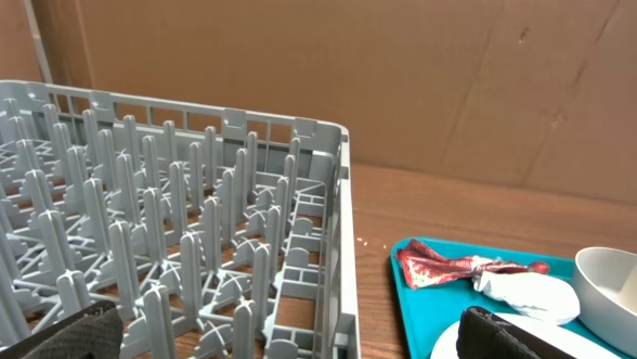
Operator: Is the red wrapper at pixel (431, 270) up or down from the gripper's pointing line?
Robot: Down.
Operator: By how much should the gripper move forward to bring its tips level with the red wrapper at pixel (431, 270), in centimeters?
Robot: 21.6 centimeters.
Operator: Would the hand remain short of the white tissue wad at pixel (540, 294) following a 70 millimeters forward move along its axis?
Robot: Yes.
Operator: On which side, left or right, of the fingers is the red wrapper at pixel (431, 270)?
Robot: Right.
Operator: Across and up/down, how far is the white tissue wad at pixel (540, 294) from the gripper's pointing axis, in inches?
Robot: Right 8.9 inches / down 5.8 inches.
